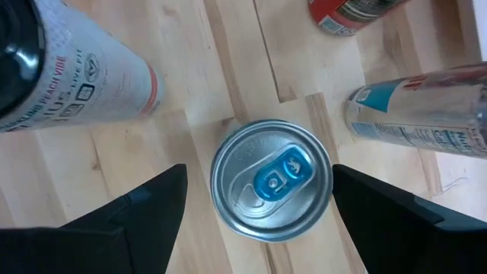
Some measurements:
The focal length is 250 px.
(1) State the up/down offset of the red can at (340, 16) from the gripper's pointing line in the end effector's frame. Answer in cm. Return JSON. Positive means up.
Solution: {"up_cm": 7.5}
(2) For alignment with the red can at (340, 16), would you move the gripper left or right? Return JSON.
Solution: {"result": "right"}
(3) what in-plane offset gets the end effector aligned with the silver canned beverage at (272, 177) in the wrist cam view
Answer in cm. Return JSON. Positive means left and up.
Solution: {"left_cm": -0.3, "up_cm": 0.0}
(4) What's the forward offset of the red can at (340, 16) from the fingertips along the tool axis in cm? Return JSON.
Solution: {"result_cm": 11.9}
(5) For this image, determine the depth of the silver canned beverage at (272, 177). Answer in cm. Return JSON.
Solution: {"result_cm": 10.9}
